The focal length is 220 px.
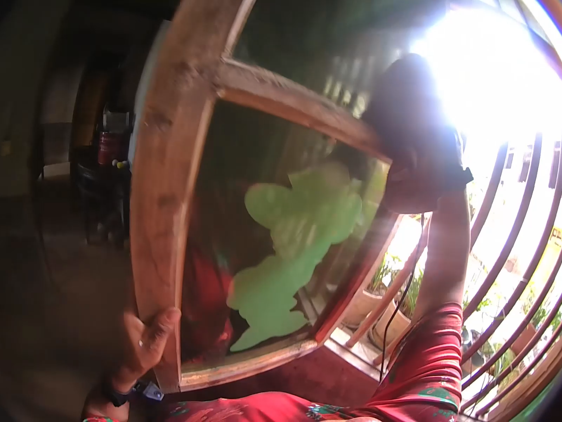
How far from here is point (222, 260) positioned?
457 millimetres

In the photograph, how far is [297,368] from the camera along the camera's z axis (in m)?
0.608

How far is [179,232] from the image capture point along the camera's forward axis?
159 mm

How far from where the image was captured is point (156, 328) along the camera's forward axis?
17.3 cm

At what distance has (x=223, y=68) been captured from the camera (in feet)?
0.386

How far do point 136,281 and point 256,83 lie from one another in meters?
0.190

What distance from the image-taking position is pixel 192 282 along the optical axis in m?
0.382

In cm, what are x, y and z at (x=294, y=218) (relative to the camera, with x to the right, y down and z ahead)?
(1.6, 0.9, 25.8)

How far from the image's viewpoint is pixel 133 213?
13.0cm

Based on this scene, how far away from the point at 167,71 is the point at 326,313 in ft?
1.801

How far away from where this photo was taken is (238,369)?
0.364 m

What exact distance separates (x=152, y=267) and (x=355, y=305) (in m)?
0.706

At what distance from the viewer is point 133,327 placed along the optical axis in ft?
0.529

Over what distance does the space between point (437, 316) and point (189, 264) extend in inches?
16.56

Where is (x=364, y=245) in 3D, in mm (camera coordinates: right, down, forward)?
(176, 72, 427)

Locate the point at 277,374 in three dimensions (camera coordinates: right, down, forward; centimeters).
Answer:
(-0.3, 63.7, 66.9)
